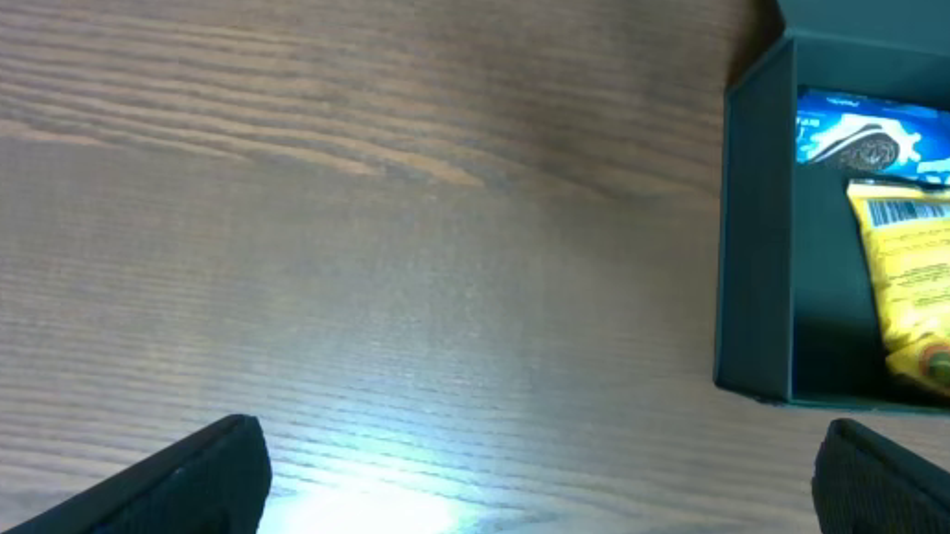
Which sideways direction is toward the yellow snack packet seen at (947,236) for the gripper, left or right?
=> Right
Would a 400 millimetres advance of the gripper leave its fingertips short of the spot where they're even with the yellow snack packet seen at (947,236)?
=> No
Answer down or up: on screen, which way is the blue packet seen at (866,135) from the yellow snack packet seen at (947,236)?
=> Up
